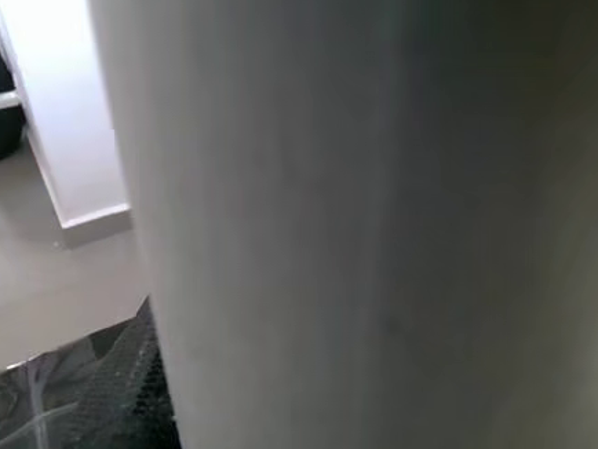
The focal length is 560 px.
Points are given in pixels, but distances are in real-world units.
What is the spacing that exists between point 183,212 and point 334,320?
0.061 feet

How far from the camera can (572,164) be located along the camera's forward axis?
47mm

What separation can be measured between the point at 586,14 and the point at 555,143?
1.0 centimetres

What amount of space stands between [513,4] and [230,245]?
0.033 m

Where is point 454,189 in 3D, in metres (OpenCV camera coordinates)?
(0.014, -0.003, 0.049)

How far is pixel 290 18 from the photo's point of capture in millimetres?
45

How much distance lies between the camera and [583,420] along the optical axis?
0.204 ft

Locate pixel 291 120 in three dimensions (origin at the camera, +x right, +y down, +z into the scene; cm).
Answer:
(-0.1, -0.9, 4.8)

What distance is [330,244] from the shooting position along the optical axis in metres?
0.052

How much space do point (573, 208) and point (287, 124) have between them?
0.087 ft

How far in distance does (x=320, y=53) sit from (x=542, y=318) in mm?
33

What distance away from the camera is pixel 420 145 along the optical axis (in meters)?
0.047

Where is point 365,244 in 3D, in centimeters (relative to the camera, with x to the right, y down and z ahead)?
(0.6, 0.2, 5.2)

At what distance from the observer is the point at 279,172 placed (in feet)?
0.166

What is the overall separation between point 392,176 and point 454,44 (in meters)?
0.012

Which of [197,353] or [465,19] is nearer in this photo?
[465,19]

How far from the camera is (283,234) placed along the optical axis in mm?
53

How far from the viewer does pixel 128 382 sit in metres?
0.068

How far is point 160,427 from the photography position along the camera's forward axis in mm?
66
